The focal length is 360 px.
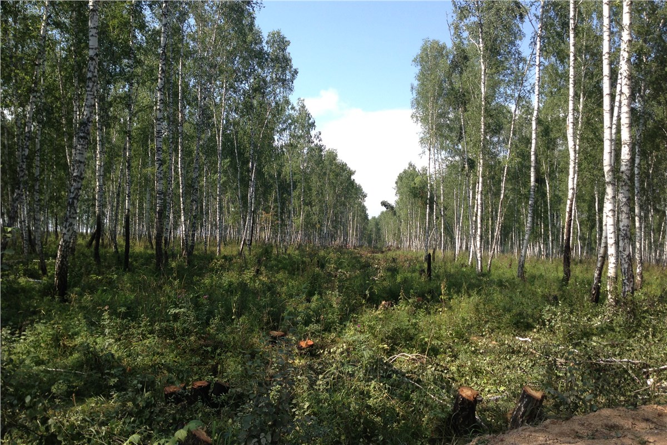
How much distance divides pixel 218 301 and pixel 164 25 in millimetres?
8246

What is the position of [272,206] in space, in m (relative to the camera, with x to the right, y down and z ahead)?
(-5.60, -1.45, 33.09)

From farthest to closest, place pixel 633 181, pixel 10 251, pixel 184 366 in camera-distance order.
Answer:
pixel 633 181, pixel 184 366, pixel 10 251

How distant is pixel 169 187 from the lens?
51.2 feet

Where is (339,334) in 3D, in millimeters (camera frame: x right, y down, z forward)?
(142, 2494, 8078)

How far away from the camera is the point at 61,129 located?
15.5 metres

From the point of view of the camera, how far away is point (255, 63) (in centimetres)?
2061

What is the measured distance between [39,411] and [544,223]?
4139cm

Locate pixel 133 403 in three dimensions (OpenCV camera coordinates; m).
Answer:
(-2.47, 2.23, 4.48)

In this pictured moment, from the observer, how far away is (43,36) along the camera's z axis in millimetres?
9570

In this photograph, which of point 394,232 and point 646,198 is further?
point 394,232

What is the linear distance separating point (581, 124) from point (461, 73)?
25.2 ft

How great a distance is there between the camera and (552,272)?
17.2m

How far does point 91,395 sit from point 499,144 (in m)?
29.0

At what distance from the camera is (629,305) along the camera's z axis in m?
7.51

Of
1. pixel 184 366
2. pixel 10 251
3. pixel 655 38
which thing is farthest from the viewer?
pixel 655 38

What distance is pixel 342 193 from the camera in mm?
47062

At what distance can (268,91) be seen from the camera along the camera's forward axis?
72.3 feet

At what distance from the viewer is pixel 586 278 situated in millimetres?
13445

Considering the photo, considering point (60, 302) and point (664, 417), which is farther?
point (60, 302)

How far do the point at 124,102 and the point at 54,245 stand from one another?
281 inches

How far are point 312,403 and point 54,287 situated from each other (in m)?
7.02

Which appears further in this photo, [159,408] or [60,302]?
[60,302]
